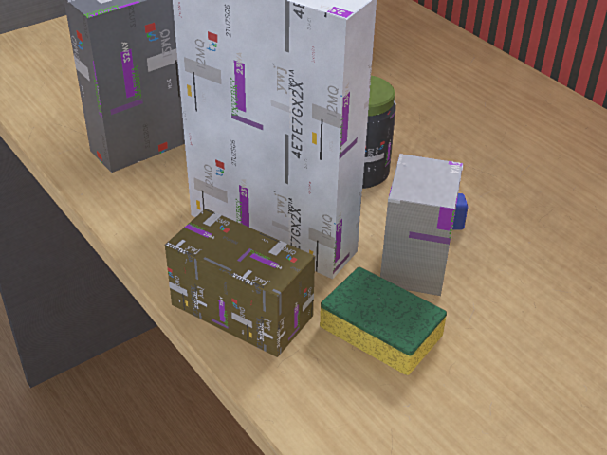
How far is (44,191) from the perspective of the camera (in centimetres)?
153.8

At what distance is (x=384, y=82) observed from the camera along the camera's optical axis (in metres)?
1.017

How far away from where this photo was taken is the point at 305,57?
2.589 feet

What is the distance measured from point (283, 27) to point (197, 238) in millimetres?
221

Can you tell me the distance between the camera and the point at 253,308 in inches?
32.76

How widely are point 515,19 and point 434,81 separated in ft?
0.508

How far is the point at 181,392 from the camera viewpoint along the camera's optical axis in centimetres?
178.1

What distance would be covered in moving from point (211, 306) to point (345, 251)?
16.4cm

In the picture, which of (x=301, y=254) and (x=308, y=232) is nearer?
(x=301, y=254)

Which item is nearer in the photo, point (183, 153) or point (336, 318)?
point (336, 318)

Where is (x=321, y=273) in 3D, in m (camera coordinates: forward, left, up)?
(0.945, -0.020, -0.049)

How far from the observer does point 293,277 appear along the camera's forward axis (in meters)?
0.820

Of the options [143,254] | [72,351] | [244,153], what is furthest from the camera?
[72,351]

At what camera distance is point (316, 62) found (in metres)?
0.786

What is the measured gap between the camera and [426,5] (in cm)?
141.7

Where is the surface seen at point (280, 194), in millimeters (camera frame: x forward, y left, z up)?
(911, 24, 34)

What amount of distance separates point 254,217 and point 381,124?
7.17 inches
